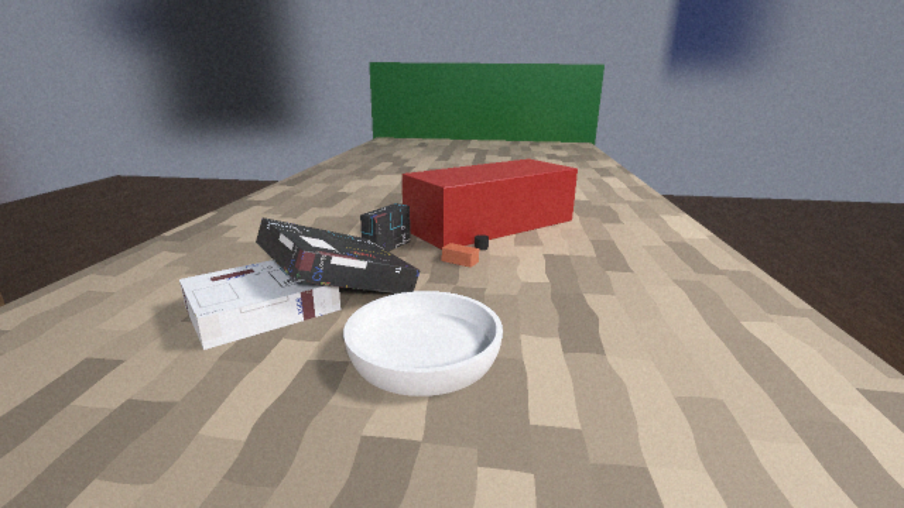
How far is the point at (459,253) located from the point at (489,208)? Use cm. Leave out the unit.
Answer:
8.7
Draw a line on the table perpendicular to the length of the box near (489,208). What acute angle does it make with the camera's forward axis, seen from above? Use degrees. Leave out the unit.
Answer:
35
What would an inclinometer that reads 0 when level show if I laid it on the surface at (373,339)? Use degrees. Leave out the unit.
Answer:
0
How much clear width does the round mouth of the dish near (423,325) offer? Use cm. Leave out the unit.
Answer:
9.8
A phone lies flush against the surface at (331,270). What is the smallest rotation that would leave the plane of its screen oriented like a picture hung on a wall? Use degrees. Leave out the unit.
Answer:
0
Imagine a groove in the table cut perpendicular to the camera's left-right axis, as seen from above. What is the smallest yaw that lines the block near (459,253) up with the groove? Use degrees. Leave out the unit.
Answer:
61
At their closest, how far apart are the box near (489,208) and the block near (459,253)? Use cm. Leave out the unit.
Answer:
1.6
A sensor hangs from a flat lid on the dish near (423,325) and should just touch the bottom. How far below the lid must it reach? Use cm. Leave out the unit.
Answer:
1.6
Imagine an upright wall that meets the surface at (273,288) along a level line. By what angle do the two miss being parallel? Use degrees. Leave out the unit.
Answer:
90
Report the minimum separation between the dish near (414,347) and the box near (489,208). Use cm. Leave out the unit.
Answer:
14.3
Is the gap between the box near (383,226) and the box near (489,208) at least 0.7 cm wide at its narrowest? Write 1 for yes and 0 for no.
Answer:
1
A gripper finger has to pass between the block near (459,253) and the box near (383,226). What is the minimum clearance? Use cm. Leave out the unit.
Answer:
6.2
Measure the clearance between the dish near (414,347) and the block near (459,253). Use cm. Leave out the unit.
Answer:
10.2
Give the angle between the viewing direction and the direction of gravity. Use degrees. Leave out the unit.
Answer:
69
